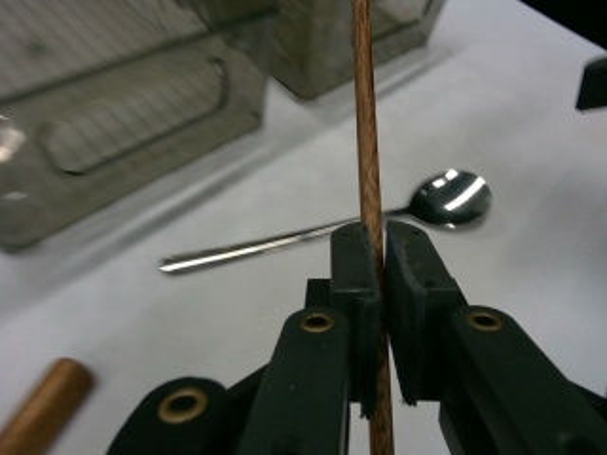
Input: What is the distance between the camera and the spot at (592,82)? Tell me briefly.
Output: Roughly 183mm.
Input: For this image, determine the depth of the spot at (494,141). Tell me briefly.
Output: 283mm.
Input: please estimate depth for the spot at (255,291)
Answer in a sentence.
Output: The spot at (255,291) sits about 198mm away.
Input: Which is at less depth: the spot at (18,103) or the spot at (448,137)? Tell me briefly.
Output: the spot at (18,103)
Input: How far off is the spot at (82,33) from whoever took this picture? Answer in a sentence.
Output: The depth is 283mm.
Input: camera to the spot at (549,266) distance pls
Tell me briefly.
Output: Approximately 228mm.
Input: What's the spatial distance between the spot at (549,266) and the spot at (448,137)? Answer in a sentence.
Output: It comes to 108mm.
